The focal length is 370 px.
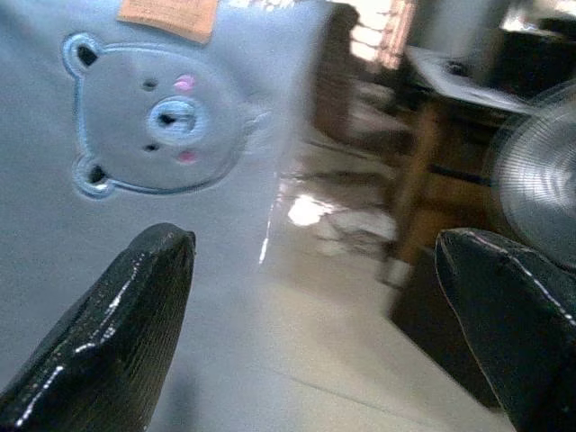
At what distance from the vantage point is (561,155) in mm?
828

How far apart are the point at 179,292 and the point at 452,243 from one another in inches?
2.75

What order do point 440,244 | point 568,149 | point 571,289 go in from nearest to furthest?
point 571,289
point 440,244
point 568,149

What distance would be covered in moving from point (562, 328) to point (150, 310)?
0.07 m

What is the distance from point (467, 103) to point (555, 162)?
24.6 centimetres

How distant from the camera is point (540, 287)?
0.07 metres

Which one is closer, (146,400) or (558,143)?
(146,400)

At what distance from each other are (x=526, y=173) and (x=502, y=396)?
951mm

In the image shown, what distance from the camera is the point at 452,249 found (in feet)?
0.31

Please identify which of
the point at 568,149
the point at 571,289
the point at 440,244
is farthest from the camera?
the point at 568,149

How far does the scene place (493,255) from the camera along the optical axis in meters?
0.08

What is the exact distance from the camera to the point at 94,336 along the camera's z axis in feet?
0.19

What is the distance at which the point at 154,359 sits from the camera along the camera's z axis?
0.07 metres

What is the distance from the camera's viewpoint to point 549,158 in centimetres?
83.8

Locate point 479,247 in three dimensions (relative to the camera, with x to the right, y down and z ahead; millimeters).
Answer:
(44, 8, 83)

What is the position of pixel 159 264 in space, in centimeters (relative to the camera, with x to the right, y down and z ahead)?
(-2.6, 1.0, 7.5)

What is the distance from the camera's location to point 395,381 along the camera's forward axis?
0.94m

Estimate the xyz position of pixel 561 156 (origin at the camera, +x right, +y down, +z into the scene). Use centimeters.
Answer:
(62.6, -13.2, 82.8)

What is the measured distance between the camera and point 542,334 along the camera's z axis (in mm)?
64

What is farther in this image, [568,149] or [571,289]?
[568,149]

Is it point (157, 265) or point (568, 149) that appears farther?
point (568, 149)

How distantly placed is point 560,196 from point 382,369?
0.60 meters
